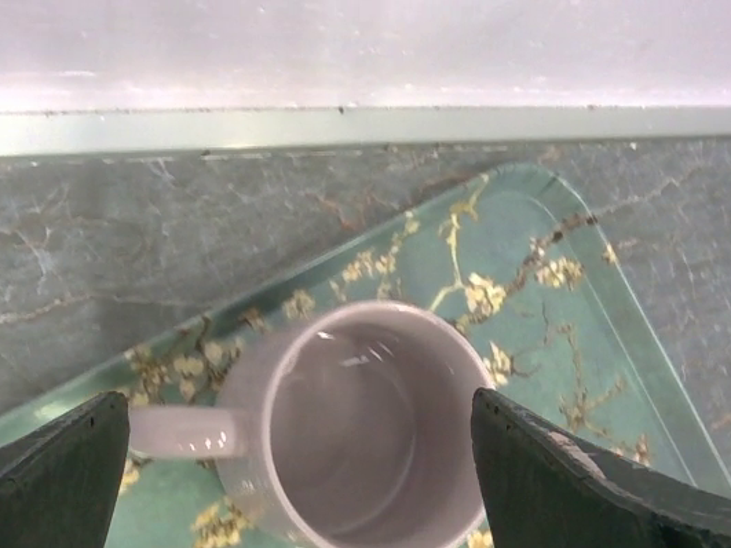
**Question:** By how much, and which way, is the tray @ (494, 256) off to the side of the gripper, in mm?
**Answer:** Right 108 millimeters.

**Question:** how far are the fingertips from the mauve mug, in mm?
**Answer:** 141 millimeters.

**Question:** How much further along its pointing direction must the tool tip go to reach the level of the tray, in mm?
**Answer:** 156 millimeters.

